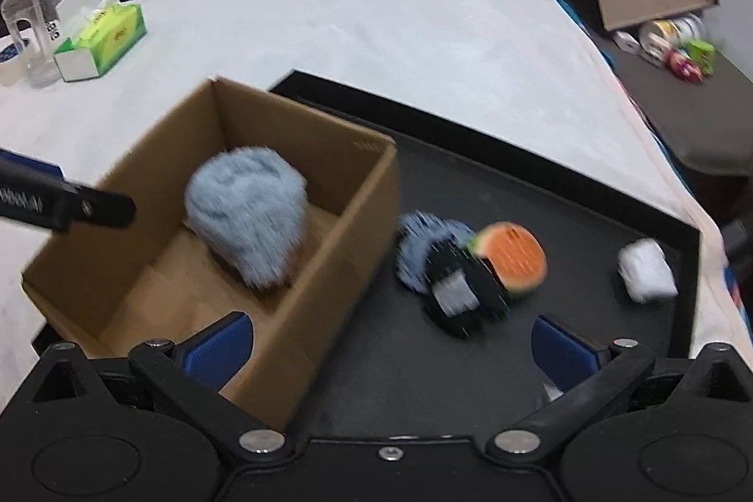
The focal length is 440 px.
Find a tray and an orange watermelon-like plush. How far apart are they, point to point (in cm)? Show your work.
Tray: at (553, 199), depth ≈ 36.4 cm
Orange watermelon-like plush: at (516, 257), depth ≈ 29.0 cm
Difference across the image ≈ 7.0 cm
Depth difference = 36.4 - 29.0 = 7.4 cm
Straight-line distance = sqrt(difference across the image^2 + depth difference^2) = sqrt(7.0^2 + 7.4^2) = 10.2 cm
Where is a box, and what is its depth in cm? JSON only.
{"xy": [344, 235], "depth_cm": 22.5}
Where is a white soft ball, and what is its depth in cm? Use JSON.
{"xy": [646, 268], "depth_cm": 28.9}
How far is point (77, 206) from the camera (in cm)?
16.2
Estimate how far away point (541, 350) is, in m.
0.12
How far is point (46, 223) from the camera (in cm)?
14.7
